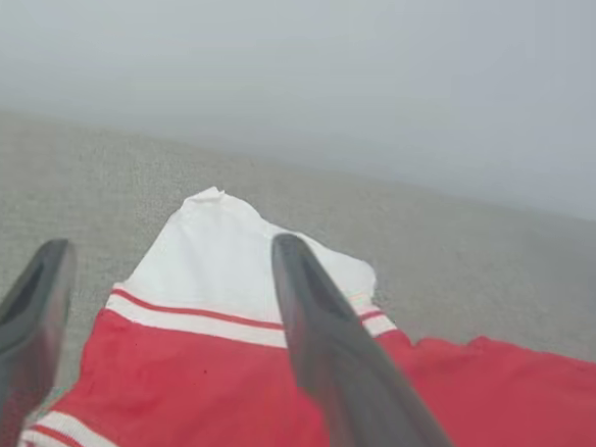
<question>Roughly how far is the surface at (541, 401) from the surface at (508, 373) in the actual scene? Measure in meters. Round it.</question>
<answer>I get 0.02 m.</answer>
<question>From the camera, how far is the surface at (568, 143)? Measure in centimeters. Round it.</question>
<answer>72 cm.</answer>
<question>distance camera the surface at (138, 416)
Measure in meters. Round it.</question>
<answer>Maybe 0.22 m.</answer>
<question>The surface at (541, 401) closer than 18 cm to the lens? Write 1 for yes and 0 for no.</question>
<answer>0</answer>
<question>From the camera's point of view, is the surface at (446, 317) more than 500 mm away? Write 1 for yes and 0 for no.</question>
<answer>0</answer>
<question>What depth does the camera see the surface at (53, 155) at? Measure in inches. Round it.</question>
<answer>It's about 14 in away.</answer>
